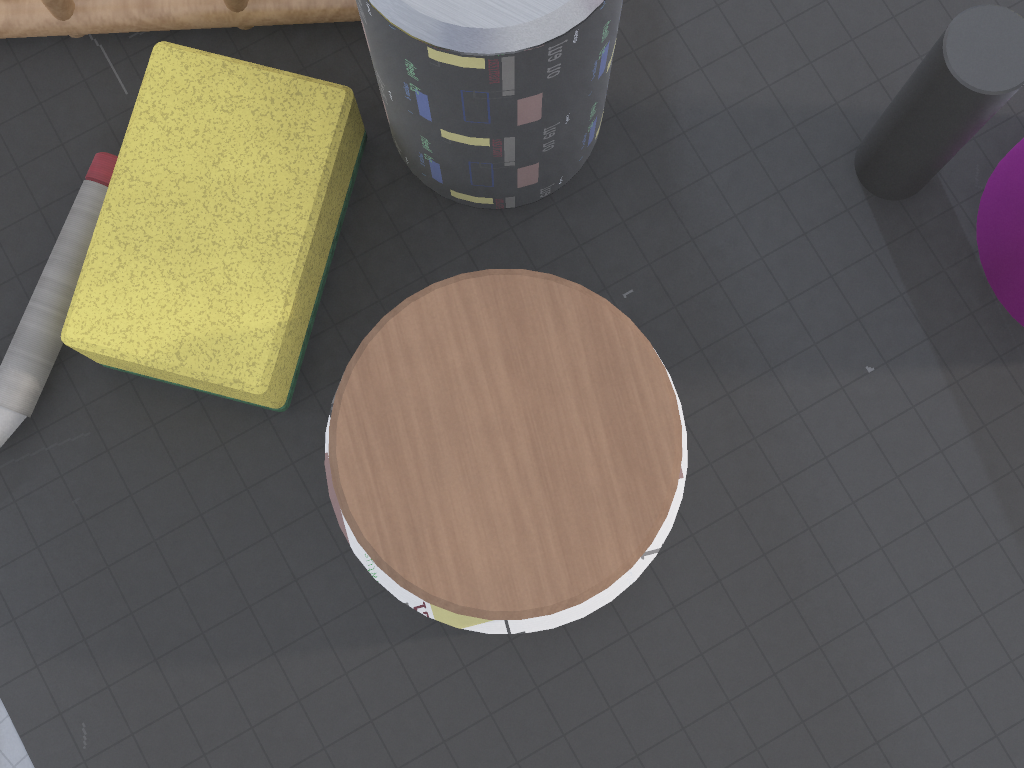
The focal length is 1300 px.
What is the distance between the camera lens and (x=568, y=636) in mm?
378

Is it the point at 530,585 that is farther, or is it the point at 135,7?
the point at 135,7

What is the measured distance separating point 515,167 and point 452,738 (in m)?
0.163

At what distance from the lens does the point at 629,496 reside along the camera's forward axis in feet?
0.952

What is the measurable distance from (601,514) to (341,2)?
0.638 ft

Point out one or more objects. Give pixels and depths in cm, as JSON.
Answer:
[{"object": "jar", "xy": [505, 451], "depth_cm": 29.2}]

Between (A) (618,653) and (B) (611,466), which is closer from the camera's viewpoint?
(B) (611,466)

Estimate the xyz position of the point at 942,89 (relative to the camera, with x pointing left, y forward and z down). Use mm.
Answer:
(-107, 324, -74)

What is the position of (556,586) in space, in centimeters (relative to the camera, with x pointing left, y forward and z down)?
(-1.0, 28.7, 4.5)

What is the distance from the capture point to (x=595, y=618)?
378 mm

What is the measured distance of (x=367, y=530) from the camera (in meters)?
0.289

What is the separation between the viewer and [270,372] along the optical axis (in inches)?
13.97

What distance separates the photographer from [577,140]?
36.4 centimetres

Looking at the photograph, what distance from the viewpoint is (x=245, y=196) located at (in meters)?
0.361

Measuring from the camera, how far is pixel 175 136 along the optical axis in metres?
0.364

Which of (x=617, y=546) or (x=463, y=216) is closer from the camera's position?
(x=617, y=546)

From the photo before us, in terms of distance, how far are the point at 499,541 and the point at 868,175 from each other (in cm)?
18.0

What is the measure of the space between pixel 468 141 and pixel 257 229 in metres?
0.066
